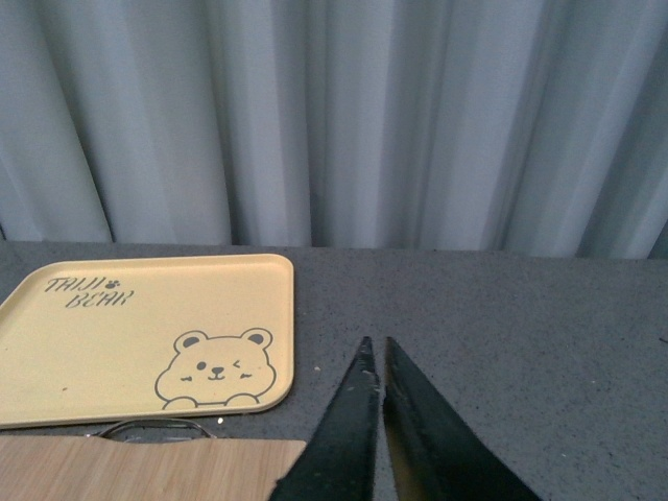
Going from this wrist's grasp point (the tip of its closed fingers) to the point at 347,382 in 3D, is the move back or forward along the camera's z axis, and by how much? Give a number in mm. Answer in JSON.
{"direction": "back", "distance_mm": 19}

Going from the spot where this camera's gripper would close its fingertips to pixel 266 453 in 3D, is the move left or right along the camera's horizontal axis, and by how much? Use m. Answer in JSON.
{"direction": "left", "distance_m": 0.057}

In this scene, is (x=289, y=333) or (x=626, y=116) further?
(x=626, y=116)

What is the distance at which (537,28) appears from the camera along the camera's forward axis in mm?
427

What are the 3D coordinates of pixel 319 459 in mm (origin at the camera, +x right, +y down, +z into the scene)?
(-2, 31, 63)

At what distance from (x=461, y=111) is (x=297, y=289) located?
289 millimetres

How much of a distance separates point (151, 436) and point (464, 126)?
18.07 inches

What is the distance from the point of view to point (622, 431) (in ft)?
1.102

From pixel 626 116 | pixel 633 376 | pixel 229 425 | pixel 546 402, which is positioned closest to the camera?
pixel 229 425

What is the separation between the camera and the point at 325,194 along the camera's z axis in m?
0.580

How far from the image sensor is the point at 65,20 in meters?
0.435

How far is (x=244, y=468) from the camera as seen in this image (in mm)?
288

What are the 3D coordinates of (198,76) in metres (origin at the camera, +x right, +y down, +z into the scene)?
(-0.150, -0.198, 0.457)

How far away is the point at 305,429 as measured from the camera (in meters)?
0.333

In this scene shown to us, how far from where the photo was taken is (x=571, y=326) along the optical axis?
17.41 inches

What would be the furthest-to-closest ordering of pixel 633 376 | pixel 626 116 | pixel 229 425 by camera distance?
pixel 626 116, pixel 633 376, pixel 229 425

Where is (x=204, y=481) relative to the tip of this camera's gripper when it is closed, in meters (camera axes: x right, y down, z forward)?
(-0.096, 0.131, 0.179)

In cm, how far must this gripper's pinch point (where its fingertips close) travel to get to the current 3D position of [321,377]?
29.2

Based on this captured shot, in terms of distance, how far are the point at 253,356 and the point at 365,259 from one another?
217 millimetres

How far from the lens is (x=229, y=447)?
301 mm

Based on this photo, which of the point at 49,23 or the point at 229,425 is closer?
the point at 229,425

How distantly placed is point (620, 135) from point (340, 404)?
21.99 inches

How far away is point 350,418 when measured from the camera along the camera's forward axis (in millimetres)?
72

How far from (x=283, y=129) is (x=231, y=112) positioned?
67mm

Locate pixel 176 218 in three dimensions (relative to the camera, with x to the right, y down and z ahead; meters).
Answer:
(-0.206, -0.048, 0.543)

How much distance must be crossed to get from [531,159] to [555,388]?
0.312 meters

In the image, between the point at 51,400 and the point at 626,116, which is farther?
the point at 626,116
